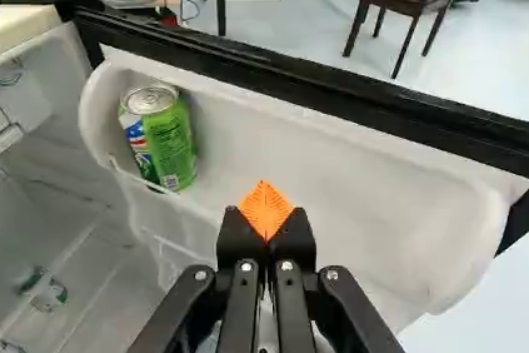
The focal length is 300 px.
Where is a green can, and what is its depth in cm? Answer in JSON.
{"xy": [153, 113], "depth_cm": 28.5}
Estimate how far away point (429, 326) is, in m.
0.803
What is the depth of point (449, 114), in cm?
21.5
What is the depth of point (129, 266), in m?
0.692
